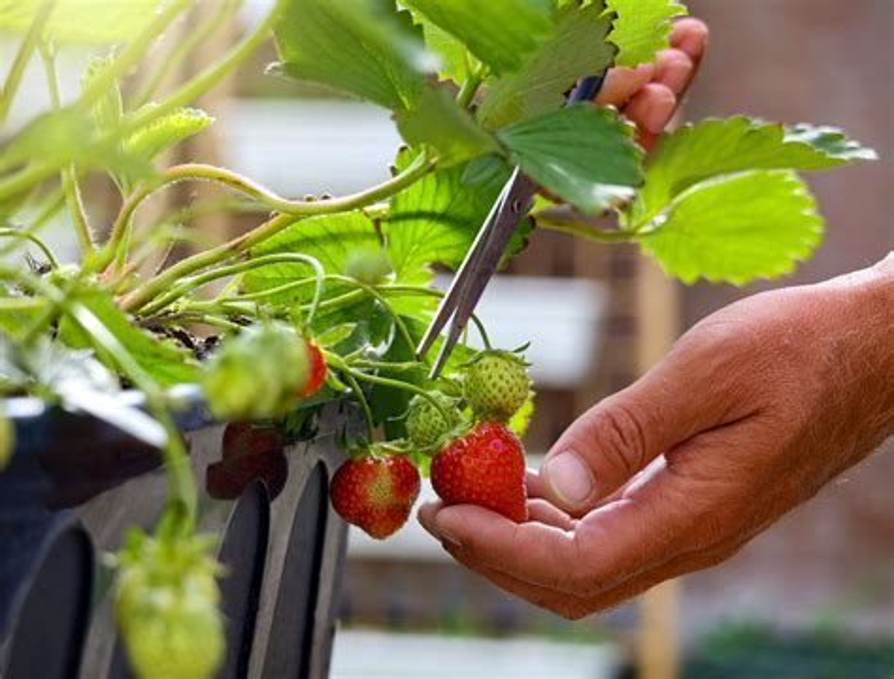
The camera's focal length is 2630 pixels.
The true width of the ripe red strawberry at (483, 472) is 1.2 inches.
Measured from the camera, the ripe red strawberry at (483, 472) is 32.3 inches away.
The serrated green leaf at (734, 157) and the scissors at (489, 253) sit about 4.7 inches from each other.
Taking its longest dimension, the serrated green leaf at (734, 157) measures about 3.1 inches.
